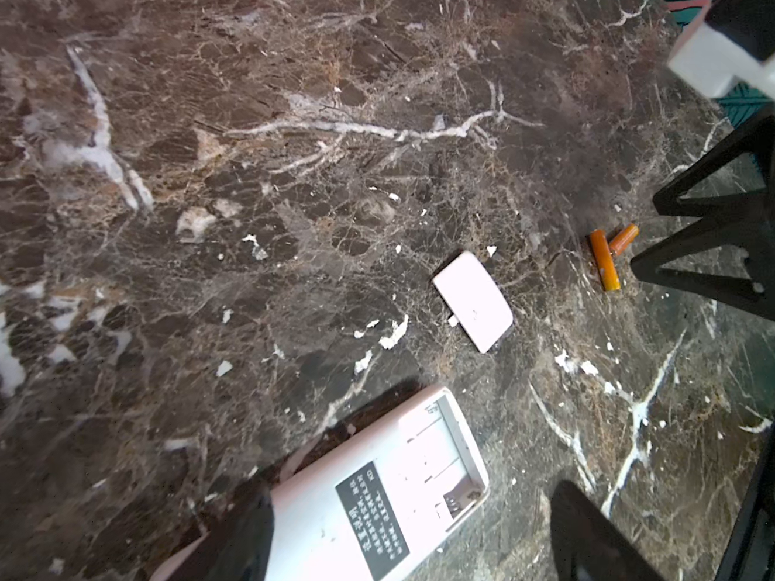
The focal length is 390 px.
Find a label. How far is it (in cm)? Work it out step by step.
Position in the image: (360, 490)
Endpoints: (353, 530), (394, 513)
Span in the image = sqrt((394 - 353)^2 + (530 - 513)^2) = 44 px
Real span: about 1.7 cm
Depth = focal length * real span / span in the image = 390 * 1.7 / 44 = 15.1 cm
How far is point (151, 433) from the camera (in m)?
0.143
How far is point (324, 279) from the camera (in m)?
0.190
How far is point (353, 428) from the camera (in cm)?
17.9
